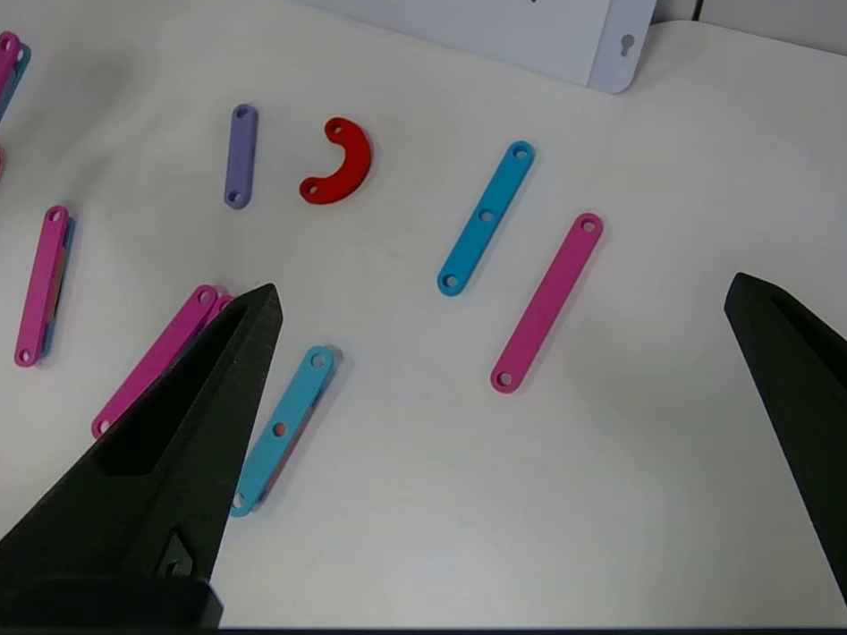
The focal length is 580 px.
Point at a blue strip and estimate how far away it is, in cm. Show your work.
Pixel: (512, 169)
Edge pixels: (444, 293), (527, 143)
Size in the image = sqrt((527 - 444)^2 + (293 - 143)^2) = 171 px
Physical size ≈ 12.0 cm
Depth = focal length * physical size / size in the image = 580 * 12.0 / 171 = 40.7 cm
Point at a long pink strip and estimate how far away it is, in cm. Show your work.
Pixel: (31, 330)
Edge pixels: (24, 367), (61, 206)
Size in the image = sqrt((61 - 24)^2 + (367 - 206)^2) = 165 px
Physical size ≈ 12.9 cm
Depth = focal length * physical size / size in the image = 580 * 12.9 / 165 = 45.3 cm
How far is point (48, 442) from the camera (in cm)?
41.9
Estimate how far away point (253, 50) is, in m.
0.479
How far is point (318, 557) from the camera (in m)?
0.358
